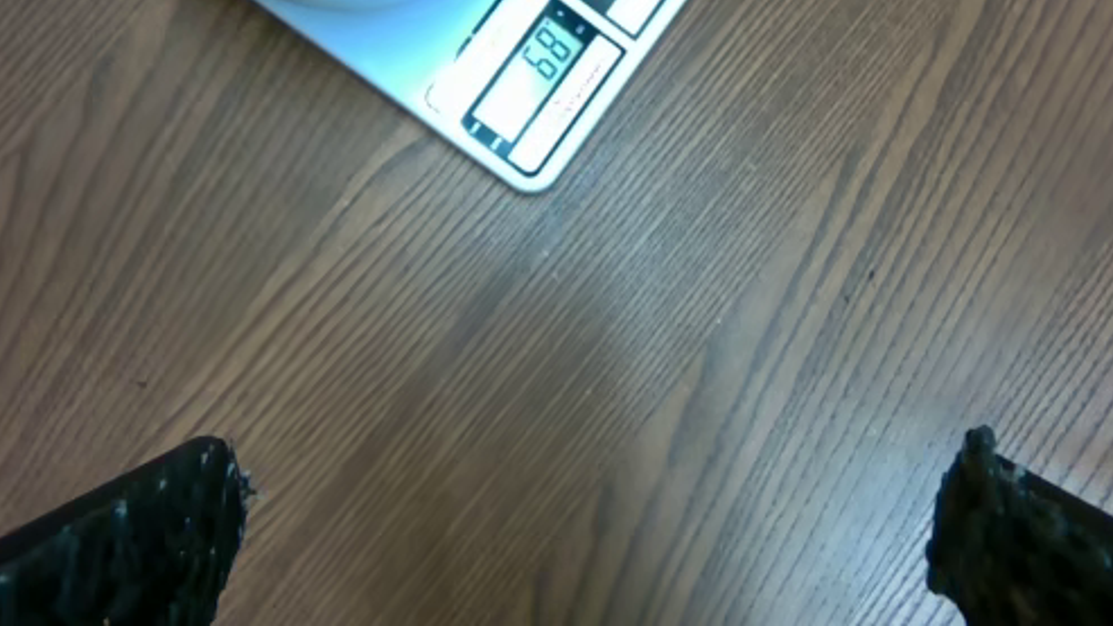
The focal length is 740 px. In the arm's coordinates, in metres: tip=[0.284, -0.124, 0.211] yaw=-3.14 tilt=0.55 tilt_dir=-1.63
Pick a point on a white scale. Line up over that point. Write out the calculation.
White scale: pixel (500, 37)
Spot straight below the gripper: (578, 349)
Error right in the image ≈ -0.035 m
Error up in the image ≈ 0.127 m
Image right, in the arm's axes = (cos(yaw), sin(yaw)) = (cos(-3.14), sin(-3.14)) = (-1.000, -0.002)
Image up, in the arm's axes = (-sin(yaw), cos(yaw)) = (0.002, -1.000)
Move = error right × image right + error up × image up = -0.035 × (-1.000, -0.002) + 0.127 × (0.002, -1.000) = (0.035, -0.127) m
Goal = tip + move = (0.284, -0.124) + (0.035, -0.127) = (0.319, -0.251) m
Distance to move = √(0.035² + (-0.127)²) = 0.132 m
Already lined up (within 0.02 m)? 0.132 ≥ 0.02, so no
